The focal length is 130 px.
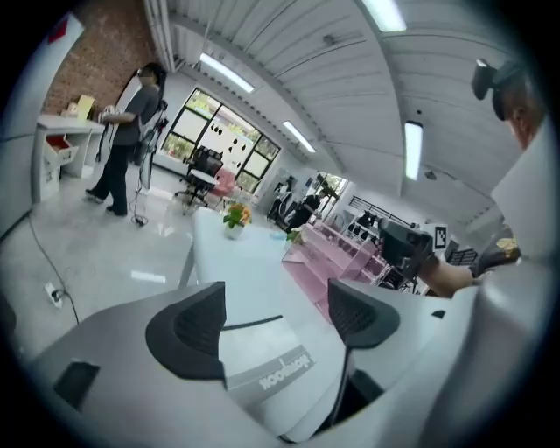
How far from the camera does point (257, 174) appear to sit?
5164mm

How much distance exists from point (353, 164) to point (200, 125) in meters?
4.86

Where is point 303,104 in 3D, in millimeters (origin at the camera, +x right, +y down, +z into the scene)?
(515, -2489, 2243)

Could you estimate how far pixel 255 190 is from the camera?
17.592ft

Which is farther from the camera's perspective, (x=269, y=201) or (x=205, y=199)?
(x=269, y=201)

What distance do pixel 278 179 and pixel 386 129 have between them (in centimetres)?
373.9

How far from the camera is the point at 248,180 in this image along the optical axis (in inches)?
199.52

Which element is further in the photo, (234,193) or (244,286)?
(234,193)

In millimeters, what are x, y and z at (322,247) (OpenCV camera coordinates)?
(162, 98, 472)

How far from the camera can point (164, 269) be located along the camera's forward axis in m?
0.96

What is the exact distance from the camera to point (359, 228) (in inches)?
116.57

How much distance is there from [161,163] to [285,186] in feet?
13.02

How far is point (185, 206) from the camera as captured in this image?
2134mm

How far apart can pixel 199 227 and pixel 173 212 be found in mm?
1910

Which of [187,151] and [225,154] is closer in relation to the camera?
[187,151]

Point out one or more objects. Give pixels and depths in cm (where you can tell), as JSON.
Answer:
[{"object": "grey notebook", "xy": [271, 367]}, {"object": "white counter", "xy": [237, 262], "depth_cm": 40.7}, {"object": "pink desk organizer", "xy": [337, 249], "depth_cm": 42.7}]

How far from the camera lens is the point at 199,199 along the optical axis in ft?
8.31

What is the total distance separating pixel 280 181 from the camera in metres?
4.90
